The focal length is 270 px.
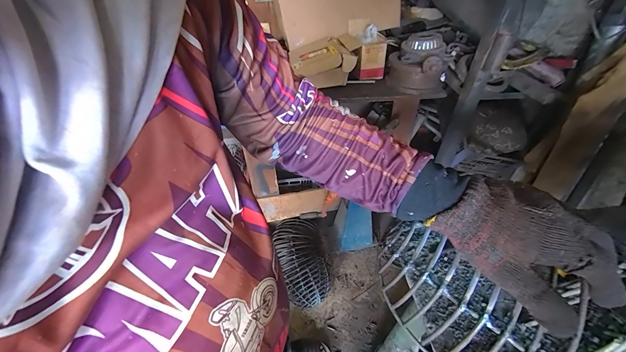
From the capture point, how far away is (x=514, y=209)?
24.1 cm

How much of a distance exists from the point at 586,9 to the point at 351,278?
1.357 metres

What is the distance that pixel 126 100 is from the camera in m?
0.139

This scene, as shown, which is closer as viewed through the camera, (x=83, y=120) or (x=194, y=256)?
(x=83, y=120)

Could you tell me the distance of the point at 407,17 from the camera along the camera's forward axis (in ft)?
4.981

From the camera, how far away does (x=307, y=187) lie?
1.448m

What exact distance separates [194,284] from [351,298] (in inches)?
44.95

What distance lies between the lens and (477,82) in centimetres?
94.1

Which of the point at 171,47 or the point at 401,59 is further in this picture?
the point at 401,59

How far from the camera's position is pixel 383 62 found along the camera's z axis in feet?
3.595

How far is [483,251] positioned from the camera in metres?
0.242

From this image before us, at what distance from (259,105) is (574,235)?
304 mm

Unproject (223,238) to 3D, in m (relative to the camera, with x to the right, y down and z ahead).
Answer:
(-0.082, 0.057, 0.246)

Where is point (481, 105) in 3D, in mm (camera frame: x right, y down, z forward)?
(814, -341, 1292)

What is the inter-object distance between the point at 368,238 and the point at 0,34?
137.0 centimetres

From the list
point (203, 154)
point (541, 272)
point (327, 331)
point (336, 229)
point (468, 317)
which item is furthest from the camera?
point (336, 229)

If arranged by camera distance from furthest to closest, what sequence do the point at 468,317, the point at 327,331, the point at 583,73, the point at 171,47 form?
the point at 327,331 → the point at 583,73 → the point at 468,317 → the point at 171,47

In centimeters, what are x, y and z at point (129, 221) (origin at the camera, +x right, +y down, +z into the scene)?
(-11.5, 2.9, 16.8)

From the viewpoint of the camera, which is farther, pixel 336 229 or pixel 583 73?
pixel 336 229

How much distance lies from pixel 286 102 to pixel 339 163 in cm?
8.7

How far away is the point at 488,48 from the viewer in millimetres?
874

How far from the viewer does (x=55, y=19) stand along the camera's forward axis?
0.117 meters

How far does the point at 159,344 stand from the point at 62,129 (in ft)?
0.518
